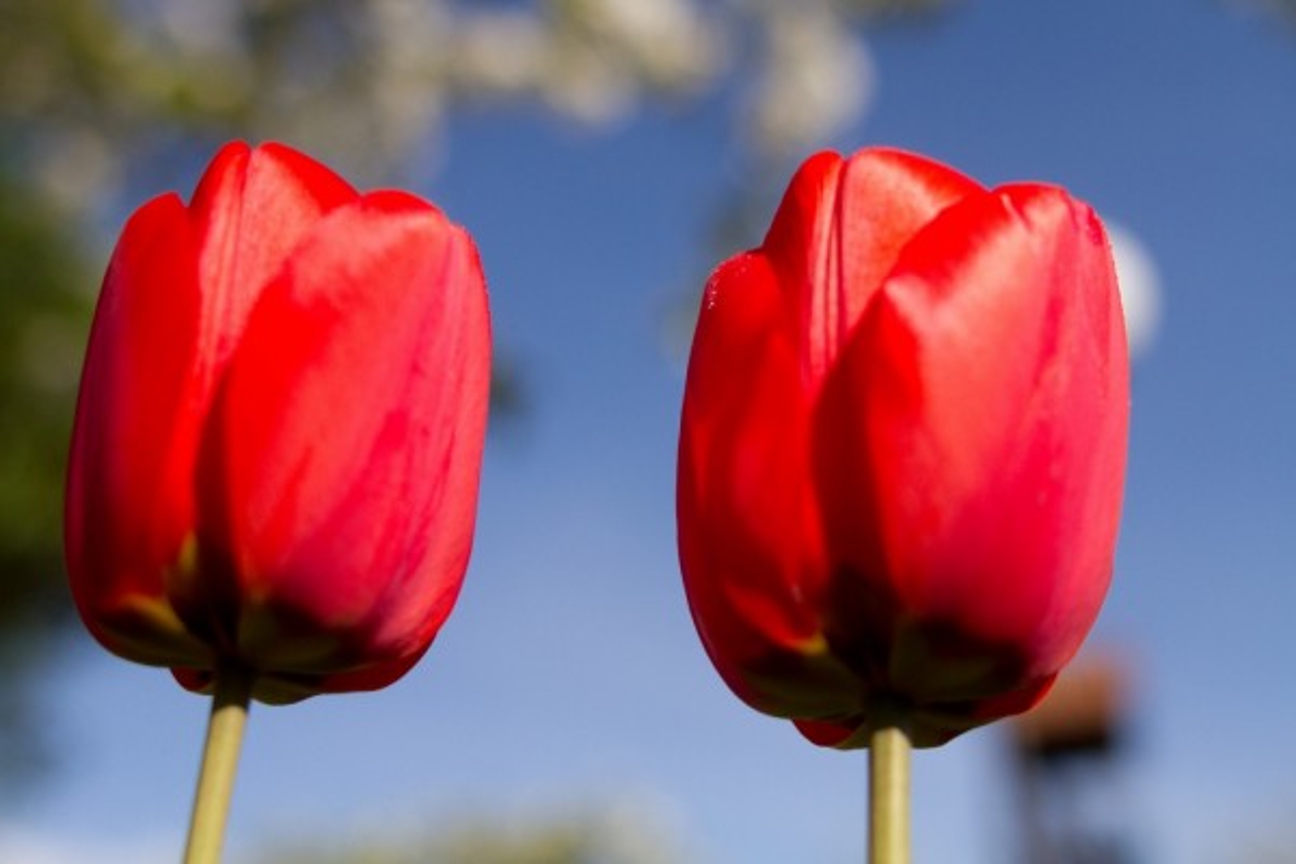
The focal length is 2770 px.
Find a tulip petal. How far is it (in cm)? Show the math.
Position in the image: (994, 437)
Endpoints: (981, 696), (1007, 191)
Size in the image = √((1007 − 981)² + (696 − 191)²) = 506 px
Actual size ≈ 5.5 cm
Depth = focal length × actual size ÷ size in the image = 2770 × 5.5 ÷ 506 = 30.1 cm
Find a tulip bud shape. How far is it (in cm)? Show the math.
Position in the image: (903, 448)
Endpoints: (856, 746), (947, 171)
Size in the image = √((947 − 856)² + (746 − 171)²) = 582 px
Actual size ≈ 6.3 cm
Depth = focal length × actual size ÷ size in the image = 2770 × 6.3 ÷ 582 = 30.0 cm
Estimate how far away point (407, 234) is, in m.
0.314
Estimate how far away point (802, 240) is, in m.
0.314
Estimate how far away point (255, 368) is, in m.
0.305
